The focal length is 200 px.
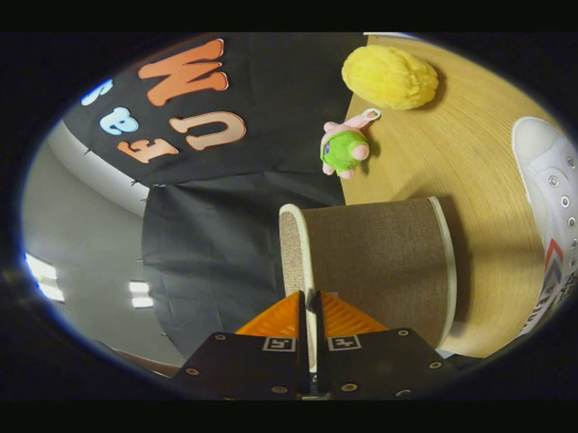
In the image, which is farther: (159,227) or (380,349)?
(159,227)

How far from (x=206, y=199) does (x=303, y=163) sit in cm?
55.9

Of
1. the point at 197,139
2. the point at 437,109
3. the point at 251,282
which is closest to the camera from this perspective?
the point at 437,109

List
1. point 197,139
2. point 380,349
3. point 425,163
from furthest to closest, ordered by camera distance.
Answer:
point 197,139 > point 425,163 > point 380,349

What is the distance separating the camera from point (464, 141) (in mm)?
125

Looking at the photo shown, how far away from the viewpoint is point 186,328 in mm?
814

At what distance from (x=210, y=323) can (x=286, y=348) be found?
3.420ft

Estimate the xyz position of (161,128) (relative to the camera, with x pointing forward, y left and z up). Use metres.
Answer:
(0.574, 0.509, 0.397)

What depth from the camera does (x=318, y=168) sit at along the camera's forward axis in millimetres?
985

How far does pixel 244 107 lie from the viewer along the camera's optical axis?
22.24 inches

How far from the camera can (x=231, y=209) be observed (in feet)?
3.326

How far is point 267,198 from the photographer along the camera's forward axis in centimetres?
104.8

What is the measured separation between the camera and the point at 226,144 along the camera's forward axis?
0.750 m

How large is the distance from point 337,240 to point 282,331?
0.276 feet

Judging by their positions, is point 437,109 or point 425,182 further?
point 425,182

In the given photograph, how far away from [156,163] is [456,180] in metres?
1.092

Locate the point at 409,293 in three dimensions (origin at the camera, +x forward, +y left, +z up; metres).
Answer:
(0.125, -0.095, -0.070)

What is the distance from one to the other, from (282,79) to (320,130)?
300 mm

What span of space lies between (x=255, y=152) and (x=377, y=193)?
61.2cm

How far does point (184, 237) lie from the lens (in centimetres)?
94.2

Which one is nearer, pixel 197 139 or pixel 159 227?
pixel 197 139

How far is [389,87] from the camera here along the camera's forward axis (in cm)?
15.1

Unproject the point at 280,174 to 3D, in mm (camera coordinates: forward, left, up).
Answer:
(1015, 48, 256)
